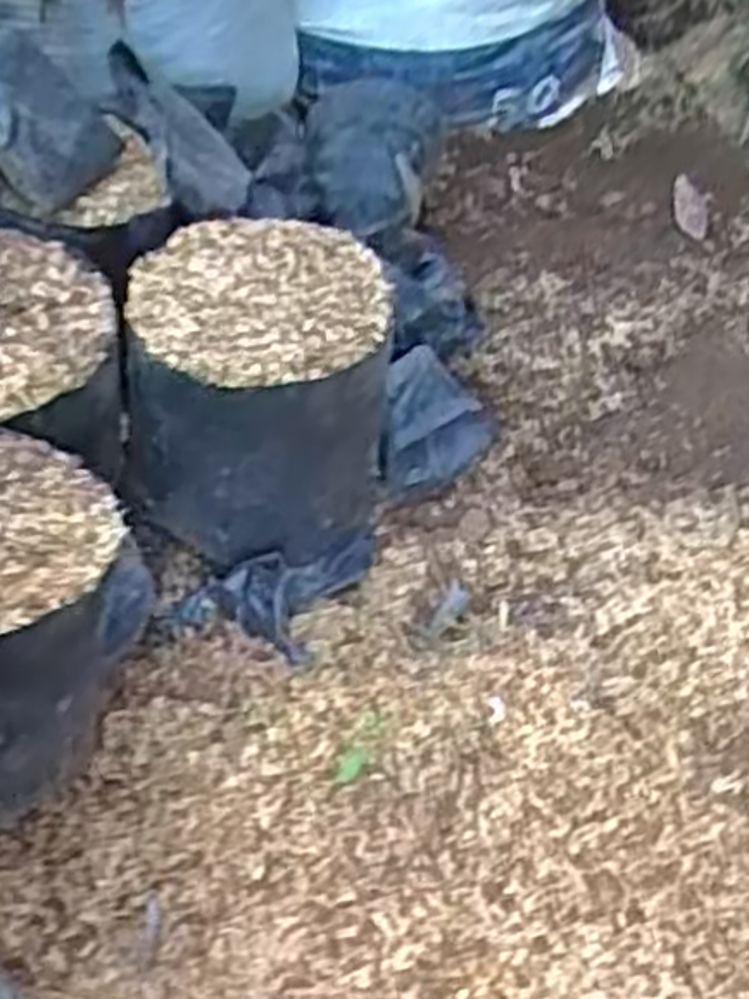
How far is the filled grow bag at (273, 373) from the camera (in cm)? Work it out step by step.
Endpoints: (239, 216), (239, 565)
Real size ≈ 21.7 cm
Size in the image = 565 − 216 = 349 px
Focal length ≈ 1170 px
Depth = focal length × real size ÷ size in the image = 1170 × 21.7 ÷ 349 = 72.7 cm
